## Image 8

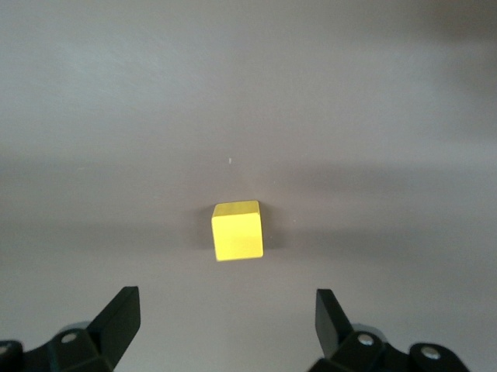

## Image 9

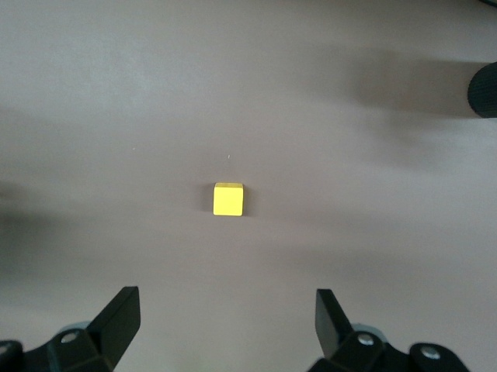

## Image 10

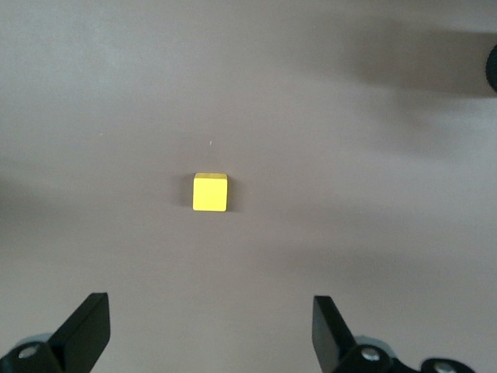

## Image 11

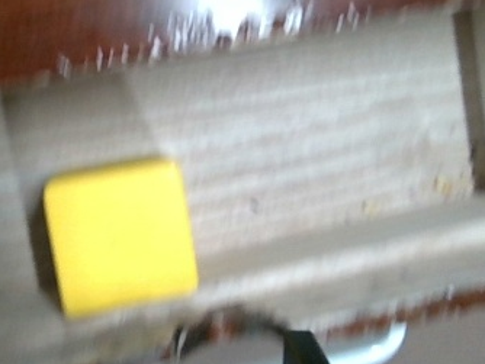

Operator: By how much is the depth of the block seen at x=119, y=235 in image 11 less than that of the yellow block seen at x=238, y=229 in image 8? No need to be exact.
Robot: 11 centimetres.
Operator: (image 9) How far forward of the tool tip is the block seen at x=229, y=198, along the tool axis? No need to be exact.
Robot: 35 centimetres.
